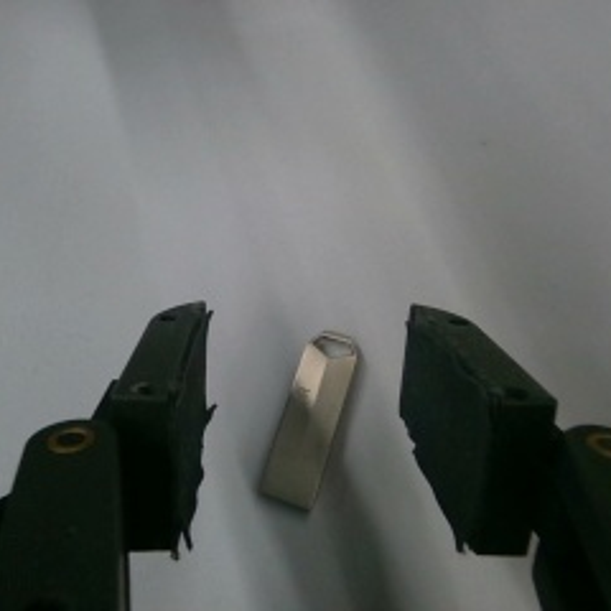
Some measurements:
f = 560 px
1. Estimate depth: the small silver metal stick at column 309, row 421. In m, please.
About 0.123 metres.
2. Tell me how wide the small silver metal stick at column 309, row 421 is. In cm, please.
About 1.2 centimetres.
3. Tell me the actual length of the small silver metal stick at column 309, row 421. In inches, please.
About 1.5 inches.
